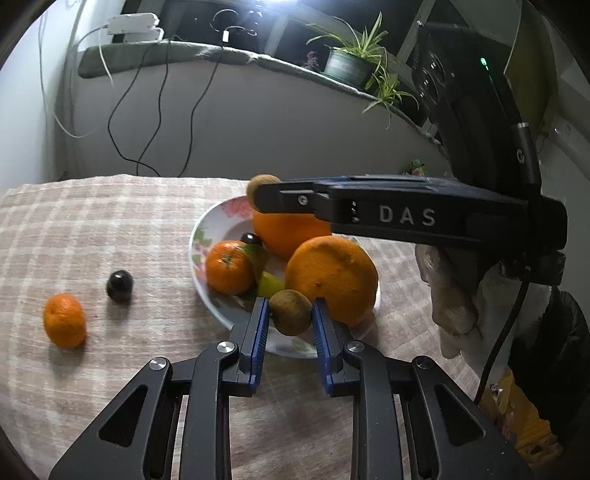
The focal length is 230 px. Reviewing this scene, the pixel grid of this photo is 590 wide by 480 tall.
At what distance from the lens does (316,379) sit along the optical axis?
15.3cm

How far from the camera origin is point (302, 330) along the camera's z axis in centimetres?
12.6

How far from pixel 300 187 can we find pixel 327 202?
1.52 inches

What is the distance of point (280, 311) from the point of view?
4.97 inches

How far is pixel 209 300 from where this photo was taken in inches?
5.52

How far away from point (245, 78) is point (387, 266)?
0.496 meters

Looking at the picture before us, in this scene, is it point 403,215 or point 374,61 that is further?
point 374,61

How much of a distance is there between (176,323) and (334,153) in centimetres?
67.5

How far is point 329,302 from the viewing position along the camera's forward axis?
14.4 centimetres

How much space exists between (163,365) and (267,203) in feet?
0.344

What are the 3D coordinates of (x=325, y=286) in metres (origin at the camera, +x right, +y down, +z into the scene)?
(0.023, 0.027, 0.145)

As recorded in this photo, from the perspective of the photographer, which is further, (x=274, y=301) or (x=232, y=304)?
(x=232, y=304)

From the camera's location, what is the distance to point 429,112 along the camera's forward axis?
4.54 inches

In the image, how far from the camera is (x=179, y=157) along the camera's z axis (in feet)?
1.653

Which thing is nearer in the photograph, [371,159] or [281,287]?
[281,287]

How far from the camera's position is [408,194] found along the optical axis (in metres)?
0.065

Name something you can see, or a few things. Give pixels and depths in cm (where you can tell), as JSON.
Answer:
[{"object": "loose mandarin", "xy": [65, 320]}, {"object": "checked cloth", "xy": [111, 222], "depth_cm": 18.4}, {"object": "flowered white plate", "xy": [221, 314], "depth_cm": 13.8}, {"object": "green fruit", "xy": [269, 284], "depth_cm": 16.1}, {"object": "dark round fruit", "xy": [120, 285], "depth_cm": 13.1}, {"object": "brown kiwi", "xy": [290, 314], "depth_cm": 12.4}]

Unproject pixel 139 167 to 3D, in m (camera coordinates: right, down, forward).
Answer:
(-0.378, -0.195, 0.453)
